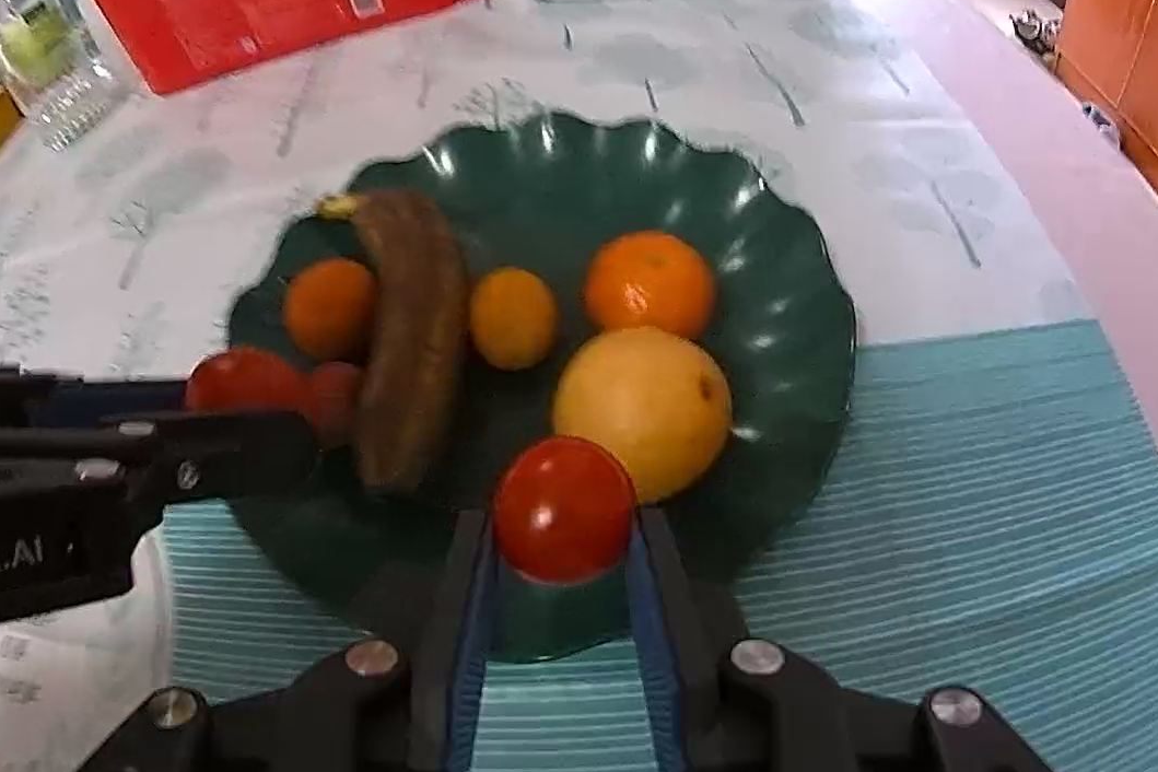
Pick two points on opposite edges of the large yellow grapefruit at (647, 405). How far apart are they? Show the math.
Physical size ≈ 5.1 cm
Edges: (579, 350), (713, 459)
Size in the image = √((713 - 579)² + (459 - 350)²) = 173 px
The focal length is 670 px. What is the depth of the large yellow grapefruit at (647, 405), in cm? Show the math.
Depth = focal length · physical size / size in the image = 670 · 5.1 / 173 = 19.8 cm
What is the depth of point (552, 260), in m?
0.27
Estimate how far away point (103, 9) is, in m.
0.37
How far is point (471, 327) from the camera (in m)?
0.23
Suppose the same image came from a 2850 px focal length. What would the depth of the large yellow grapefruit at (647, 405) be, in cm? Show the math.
Depth = focal length · physical size / size in the image = 2850 · 5.1 / 173 = 84.0 cm
